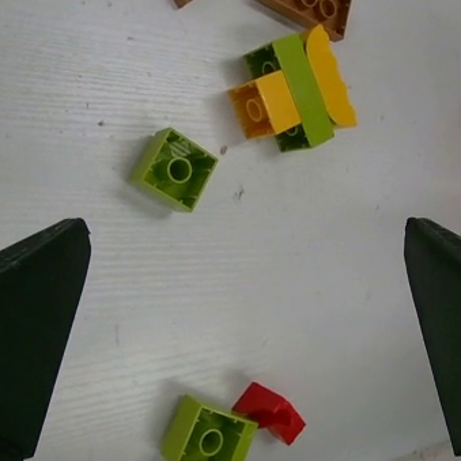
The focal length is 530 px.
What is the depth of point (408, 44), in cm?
39.3
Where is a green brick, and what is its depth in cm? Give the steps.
Pixel: (207, 442)
Edges: (168, 426), (245, 457)
Size in pixels = √((245 - 168)² + (457 - 426)²) = 83 px
Physical size ≈ 4.4 cm
Distance = focal length · physical size / size in pixels = 530 · 4.4 / 83 = 28.1 cm
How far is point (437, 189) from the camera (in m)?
0.400
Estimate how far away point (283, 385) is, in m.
0.318
